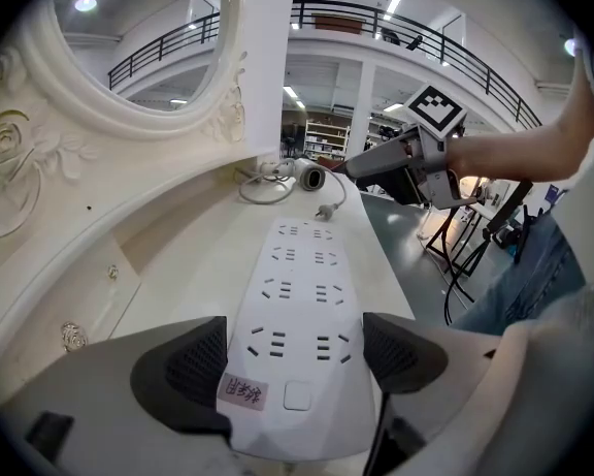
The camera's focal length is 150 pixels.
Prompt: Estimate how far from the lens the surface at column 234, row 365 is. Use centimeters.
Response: The camera is 7.0 cm from the surface at column 234, row 365.

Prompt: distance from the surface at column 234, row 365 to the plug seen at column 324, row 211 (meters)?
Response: Just about 0.250 m.

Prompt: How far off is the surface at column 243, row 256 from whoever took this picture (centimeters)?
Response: The camera is 18.4 cm from the surface at column 243, row 256.

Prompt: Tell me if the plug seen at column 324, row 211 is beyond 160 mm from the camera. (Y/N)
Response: Y

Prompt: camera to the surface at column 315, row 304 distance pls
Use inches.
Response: 4.1 in, roughly.

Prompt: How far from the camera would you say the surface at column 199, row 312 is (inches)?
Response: Around 4.7 in.

